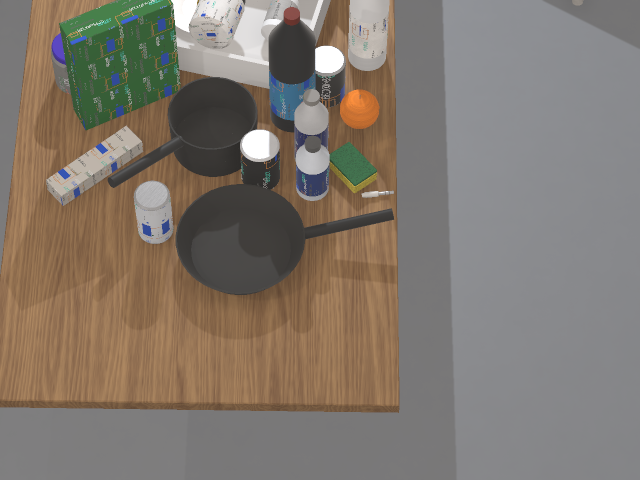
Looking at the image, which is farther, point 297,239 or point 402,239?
point 402,239

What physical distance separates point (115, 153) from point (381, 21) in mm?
569

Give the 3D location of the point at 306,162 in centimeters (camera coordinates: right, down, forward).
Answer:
(-2.5, -14.3, 354.6)

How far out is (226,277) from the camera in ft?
11.620

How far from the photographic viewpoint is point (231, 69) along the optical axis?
3.756 metres

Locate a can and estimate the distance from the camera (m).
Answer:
(260, 159), 3.555 m

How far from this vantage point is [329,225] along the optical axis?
3546 millimetres

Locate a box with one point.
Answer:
(120, 58)

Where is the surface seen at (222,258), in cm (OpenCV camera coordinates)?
(-18.1, 3.4, 356.3)

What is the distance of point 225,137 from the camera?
370.9 centimetres

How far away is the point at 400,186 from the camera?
448.7cm

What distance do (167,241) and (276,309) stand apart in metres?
0.252

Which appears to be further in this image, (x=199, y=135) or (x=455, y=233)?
(x=455, y=233)

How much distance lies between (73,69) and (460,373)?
3.869ft

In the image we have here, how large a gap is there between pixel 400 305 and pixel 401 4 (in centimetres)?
86.7

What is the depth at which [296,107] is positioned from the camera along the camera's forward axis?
3.654m

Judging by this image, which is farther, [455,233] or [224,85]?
[455,233]

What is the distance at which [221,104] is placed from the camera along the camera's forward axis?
3.739m

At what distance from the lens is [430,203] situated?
446.3 cm
